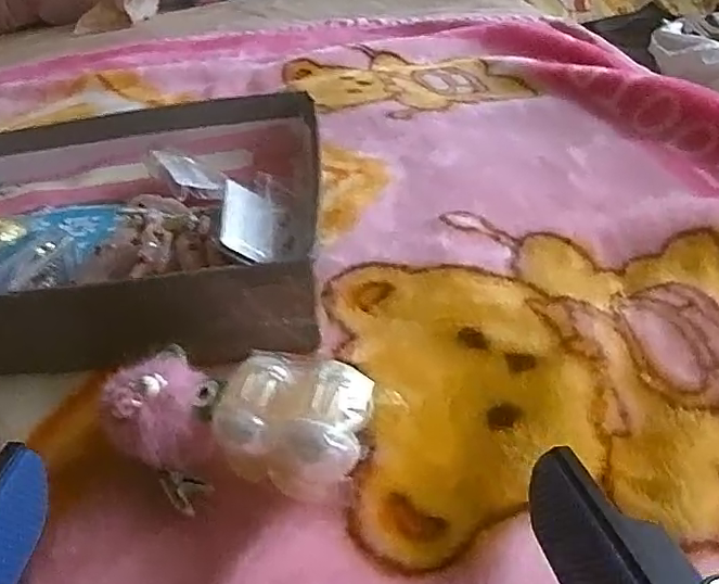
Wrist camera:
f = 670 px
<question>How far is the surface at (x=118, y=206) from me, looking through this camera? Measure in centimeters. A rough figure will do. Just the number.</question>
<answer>36</answer>
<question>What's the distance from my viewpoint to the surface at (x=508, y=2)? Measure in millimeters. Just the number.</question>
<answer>976</answer>
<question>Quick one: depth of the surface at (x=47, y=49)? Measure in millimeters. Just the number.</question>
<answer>995</answer>
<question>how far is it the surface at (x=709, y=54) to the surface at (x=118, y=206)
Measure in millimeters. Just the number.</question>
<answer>1234</answer>
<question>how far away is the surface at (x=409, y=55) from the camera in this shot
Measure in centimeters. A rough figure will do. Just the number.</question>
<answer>62</answer>
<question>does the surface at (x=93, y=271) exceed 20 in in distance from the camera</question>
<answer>Nope.</answer>
